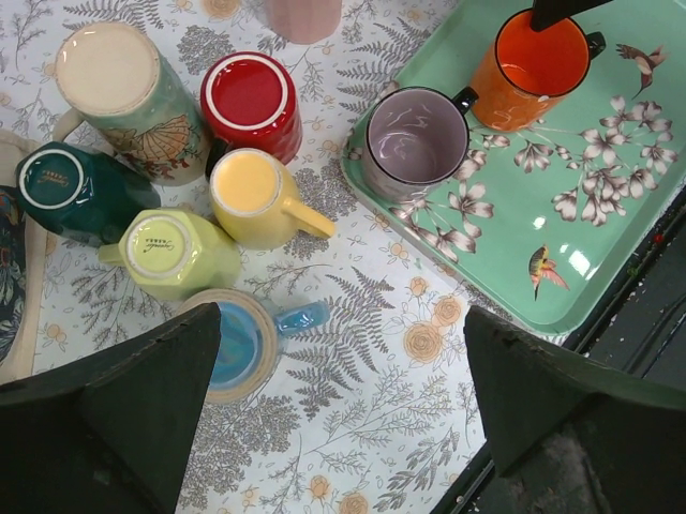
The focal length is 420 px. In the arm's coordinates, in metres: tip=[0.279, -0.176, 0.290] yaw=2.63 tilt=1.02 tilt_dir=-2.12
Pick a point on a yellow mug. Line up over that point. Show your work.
Yellow mug: pixel (258, 208)
Where the gripper would land: (327, 321)
Gap right in the image: about -0.055 m
Gap up in the image: about 0.086 m
Image right, in the arm's axes = (cos(yaw), sin(yaw)) = (cos(2.63), sin(2.63)) = (-0.872, 0.490)
Image up, in the arm's axes = (-sin(yaw), cos(yaw)) = (-0.490, -0.872)
Move = gap right * image right + gap up * image up = -0.055 * (-0.872, 0.490) + 0.086 * (-0.490, -0.872) = (0.006, -0.102) m
New position = tip + move = (0.279, -0.176) + (0.006, -0.102) = (0.285, -0.278) m
Length of the move = sqrt(0.006^2 + (-0.102)^2) = 0.102 m
Lined up already (within 0.02 m)? 0.102 >= 0.02, so no
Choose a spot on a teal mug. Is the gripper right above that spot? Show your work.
Teal mug: pixel (81, 195)
Where the gripper would land: (327, 321)
Gap right in the image: about -0.187 m
Gap up in the image: about 0.091 m
Image right, in the arm's axes = (cos(yaw), sin(yaw)) = (cos(2.63), sin(2.63)) = (-0.872, 0.490)
Image up, in the arm's axes = (-sin(yaw), cos(yaw)) = (-0.490, -0.872)
Move = gap right * image right + gap up * image up = -0.187 * (-0.872, 0.490) + 0.091 * (-0.490, -0.872) = (0.118, -0.171) m
New position = tip + move = (0.279, -0.176) + (0.118, -0.171) = (0.397, -0.347) m
Length of the move = sqrt(0.118^2 + (-0.171)^2) = 0.208 m
Lined up (within 0.02 m)? 0.208 >= 0.02, so no
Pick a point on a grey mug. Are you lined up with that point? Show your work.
Grey mug: pixel (418, 129)
Where the gripper would land: (327, 321)
Gap right in the image: about 0.089 m
Gap up in the image: about 0.191 m
Image right, in the arm's axes = (cos(yaw), sin(yaw)) = (cos(2.63), sin(2.63)) = (-0.872, 0.490)
Image up, in the arm's axes = (-sin(yaw), cos(yaw)) = (-0.490, -0.872)
Move = gap right * image right + gap up * image up = 0.089 * (-0.872, 0.490) + 0.191 * (-0.490, -0.872) = (-0.171, -0.123) m
New position = tip + move = (0.279, -0.176) + (-0.171, -0.123) = (0.108, -0.299) m
Length of the move = sqrt((-0.171)^2 + (-0.123)^2) = 0.211 m
Lined up (within 0.02 m)? 0.211 >= 0.02, so no
